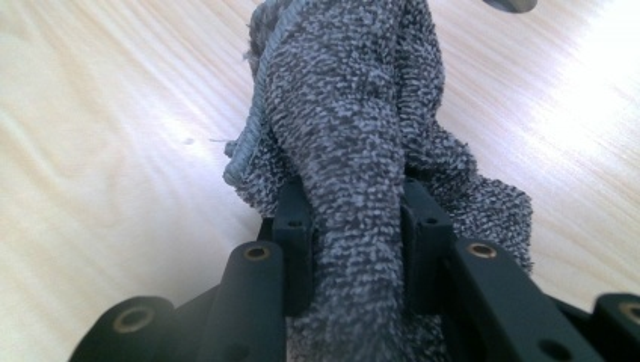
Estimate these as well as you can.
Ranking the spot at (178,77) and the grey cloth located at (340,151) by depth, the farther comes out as the spot at (178,77).
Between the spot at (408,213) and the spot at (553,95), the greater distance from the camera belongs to the spot at (553,95).
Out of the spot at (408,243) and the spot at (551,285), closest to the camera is the spot at (408,243).
